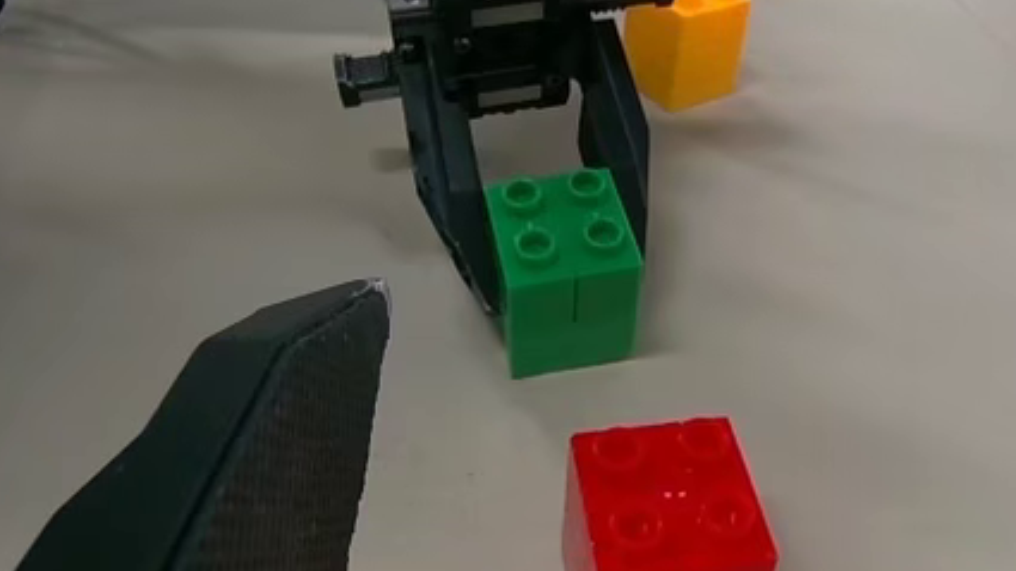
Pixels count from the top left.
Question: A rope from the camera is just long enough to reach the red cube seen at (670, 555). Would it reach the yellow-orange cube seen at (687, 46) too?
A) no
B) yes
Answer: A

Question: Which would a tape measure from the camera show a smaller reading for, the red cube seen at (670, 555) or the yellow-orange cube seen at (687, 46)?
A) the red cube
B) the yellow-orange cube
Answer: A

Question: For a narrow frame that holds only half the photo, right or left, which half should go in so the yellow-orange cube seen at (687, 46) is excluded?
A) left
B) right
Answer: A

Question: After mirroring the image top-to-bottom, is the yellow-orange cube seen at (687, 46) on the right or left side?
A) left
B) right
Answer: B

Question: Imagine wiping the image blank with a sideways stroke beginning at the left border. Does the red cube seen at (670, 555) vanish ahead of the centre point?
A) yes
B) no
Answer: B

